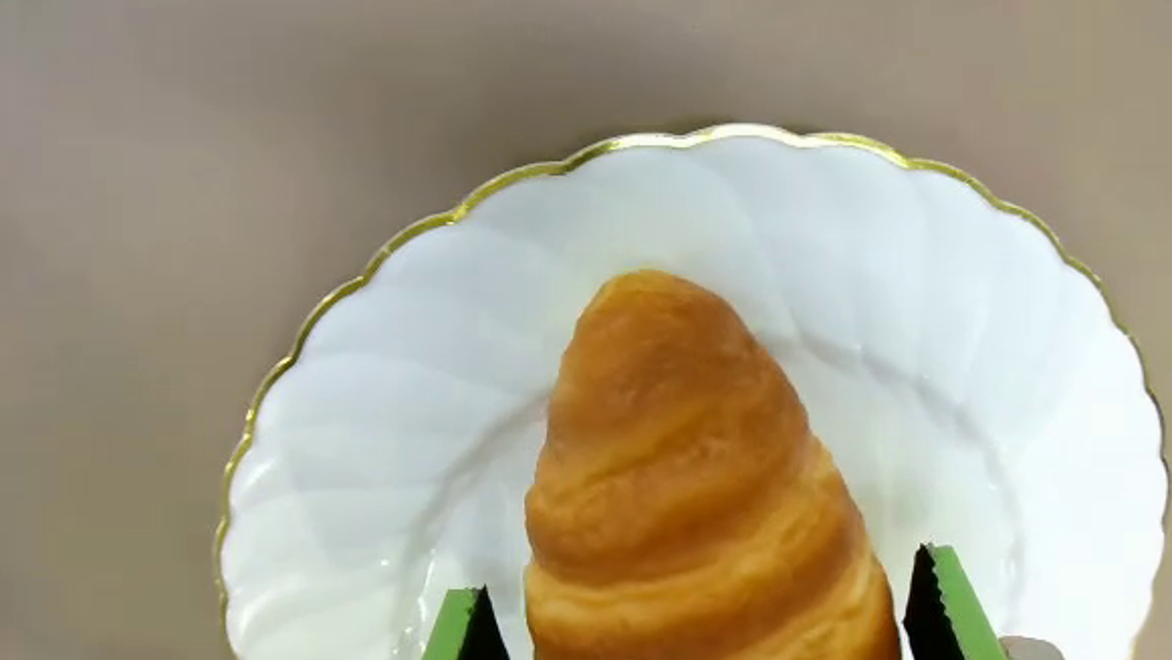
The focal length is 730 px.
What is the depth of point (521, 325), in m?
0.123
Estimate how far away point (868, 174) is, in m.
0.118
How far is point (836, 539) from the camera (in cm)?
11.3
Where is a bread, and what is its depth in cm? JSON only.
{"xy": [705, 556], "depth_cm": 10.7}
